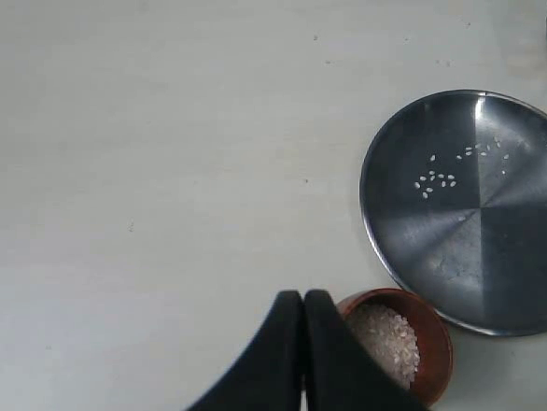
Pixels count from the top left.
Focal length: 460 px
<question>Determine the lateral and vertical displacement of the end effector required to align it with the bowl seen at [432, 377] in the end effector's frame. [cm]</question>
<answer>7.9 centimetres right, 12.3 centimetres down</answer>
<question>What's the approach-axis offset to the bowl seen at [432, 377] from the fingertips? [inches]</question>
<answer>~4.8 inches</answer>
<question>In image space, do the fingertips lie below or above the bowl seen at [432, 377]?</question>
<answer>above</answer>
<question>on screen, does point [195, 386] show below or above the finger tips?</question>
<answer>below</answer>
